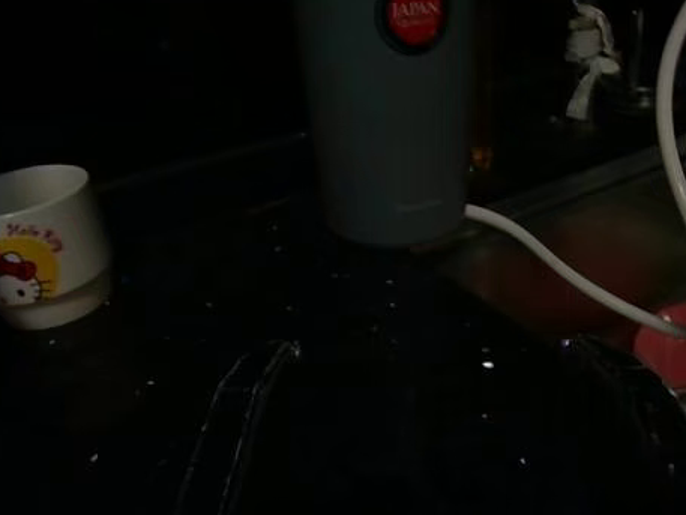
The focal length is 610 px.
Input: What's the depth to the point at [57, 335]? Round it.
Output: Somewhere near 39cm.
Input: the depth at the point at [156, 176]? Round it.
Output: Looks like 48cm.
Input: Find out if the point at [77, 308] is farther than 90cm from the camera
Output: No.
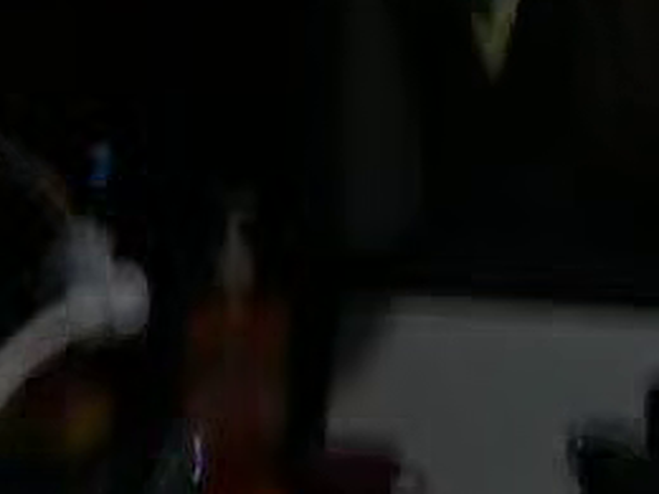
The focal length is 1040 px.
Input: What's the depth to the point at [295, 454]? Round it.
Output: Somewhere near 80cm.
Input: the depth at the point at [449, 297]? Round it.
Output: Looks like 88cm.
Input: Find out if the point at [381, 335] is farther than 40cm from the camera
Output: Yes.
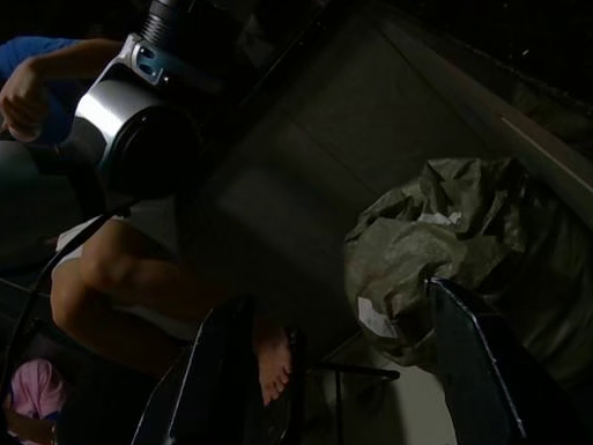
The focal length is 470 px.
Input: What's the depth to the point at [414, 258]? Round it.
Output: Somewhere near 92cm.
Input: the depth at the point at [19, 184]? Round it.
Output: Looks like 26cm.
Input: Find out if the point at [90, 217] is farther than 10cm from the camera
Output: Yes.
